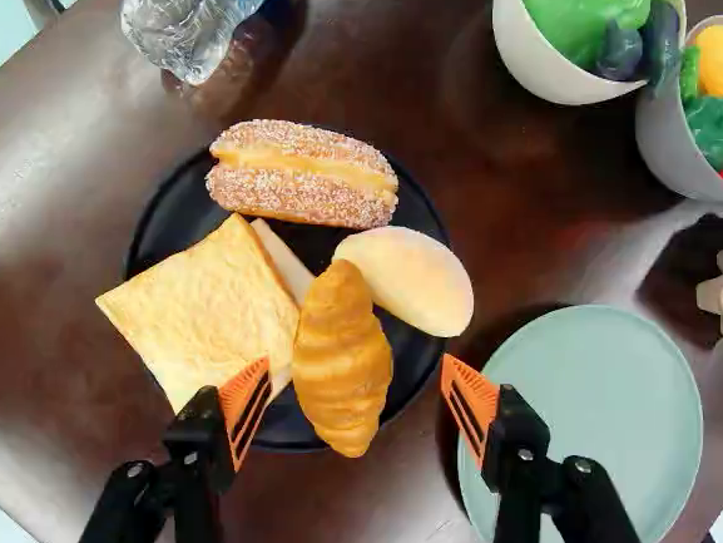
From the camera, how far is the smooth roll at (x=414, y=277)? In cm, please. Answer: 20.6cm
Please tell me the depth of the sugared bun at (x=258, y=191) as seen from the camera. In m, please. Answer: 0.195m
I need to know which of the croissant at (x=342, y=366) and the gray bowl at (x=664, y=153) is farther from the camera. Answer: The gray bowl
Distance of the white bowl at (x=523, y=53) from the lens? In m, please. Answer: 0.238m
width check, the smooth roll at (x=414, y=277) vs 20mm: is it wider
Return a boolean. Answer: True
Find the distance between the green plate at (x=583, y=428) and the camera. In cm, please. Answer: 27.8cm
